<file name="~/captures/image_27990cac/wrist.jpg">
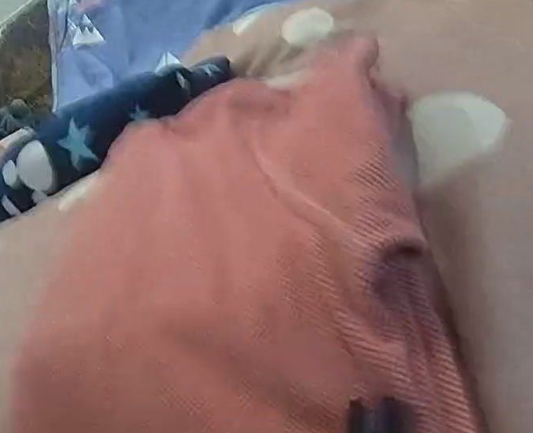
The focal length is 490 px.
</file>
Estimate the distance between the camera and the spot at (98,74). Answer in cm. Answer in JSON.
{"answer_cm": 109.9}
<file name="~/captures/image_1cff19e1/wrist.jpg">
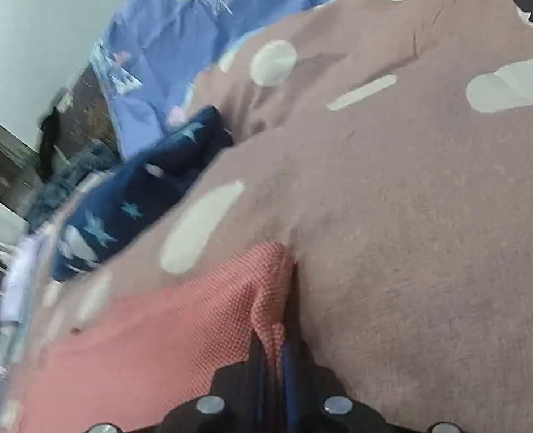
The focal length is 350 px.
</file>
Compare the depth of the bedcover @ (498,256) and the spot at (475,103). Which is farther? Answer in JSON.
{"answer": "spot at (475,103)"}
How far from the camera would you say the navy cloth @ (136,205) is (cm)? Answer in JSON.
{"answer_cm": 37.5}
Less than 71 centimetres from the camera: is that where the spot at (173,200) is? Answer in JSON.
{"answer": true}
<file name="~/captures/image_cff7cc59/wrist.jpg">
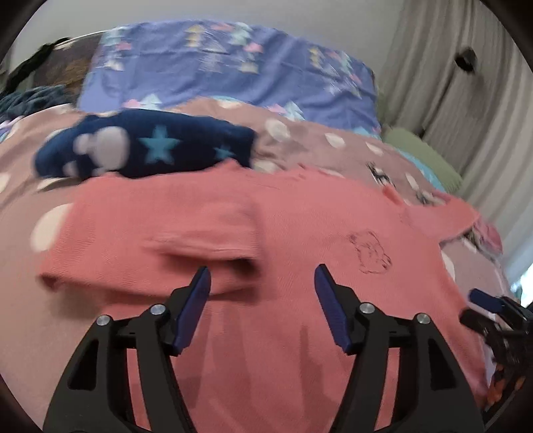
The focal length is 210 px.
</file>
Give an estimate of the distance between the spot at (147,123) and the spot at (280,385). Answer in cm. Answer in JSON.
{"answer_cm": 32.7}
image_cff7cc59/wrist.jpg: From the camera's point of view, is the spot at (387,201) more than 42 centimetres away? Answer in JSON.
{"answer": false}
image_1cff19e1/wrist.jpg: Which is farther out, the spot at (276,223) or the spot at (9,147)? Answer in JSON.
{"answer": "spot at (9,147)"}
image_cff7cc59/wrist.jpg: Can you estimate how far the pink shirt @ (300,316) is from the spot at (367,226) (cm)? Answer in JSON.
{"answer_cm": 15.5}
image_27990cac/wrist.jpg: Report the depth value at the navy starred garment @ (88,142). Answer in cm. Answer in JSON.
{"answer_cm": 53.6}
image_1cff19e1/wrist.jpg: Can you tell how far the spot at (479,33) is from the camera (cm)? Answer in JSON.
{"answer_cm": 22.1}
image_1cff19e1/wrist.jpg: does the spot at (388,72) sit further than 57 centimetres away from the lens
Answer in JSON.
{"answer": false}
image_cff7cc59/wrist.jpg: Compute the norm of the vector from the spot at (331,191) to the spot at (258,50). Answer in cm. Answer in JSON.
{"answer_cm": 81.4}
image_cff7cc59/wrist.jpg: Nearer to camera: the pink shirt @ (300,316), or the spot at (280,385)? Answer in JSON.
{"answer": "spot at (280,385)"}
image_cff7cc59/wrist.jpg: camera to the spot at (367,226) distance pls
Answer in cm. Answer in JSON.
{"answer_cm": 23.7}
